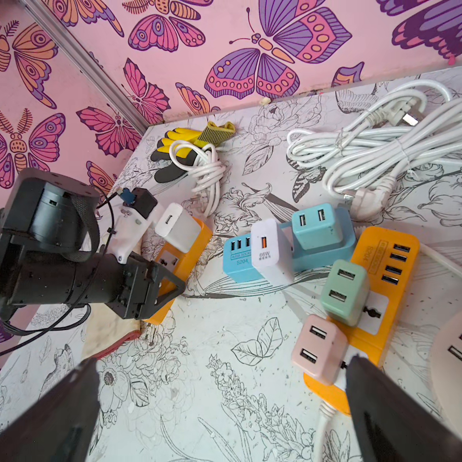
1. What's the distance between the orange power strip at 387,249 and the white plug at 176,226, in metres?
0.245
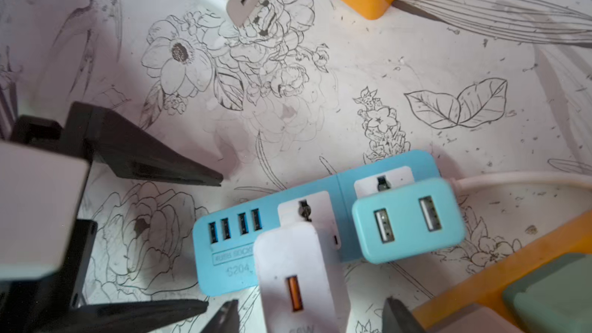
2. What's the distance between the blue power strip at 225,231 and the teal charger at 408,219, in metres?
0.106
